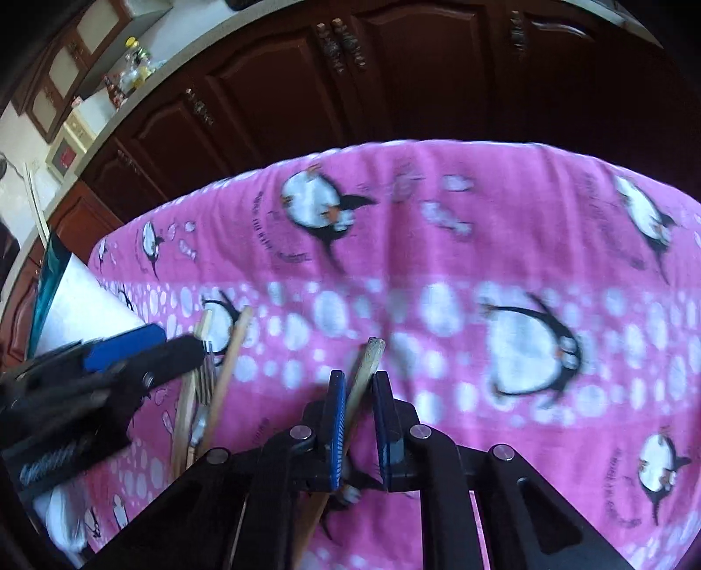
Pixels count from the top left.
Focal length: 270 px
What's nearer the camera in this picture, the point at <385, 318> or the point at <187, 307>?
point at <385, 318>
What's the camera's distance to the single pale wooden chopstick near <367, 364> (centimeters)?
12.9
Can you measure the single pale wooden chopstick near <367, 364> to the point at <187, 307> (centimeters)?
15.9
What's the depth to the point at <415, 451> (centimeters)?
7.4
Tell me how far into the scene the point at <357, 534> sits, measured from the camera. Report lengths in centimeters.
9.6
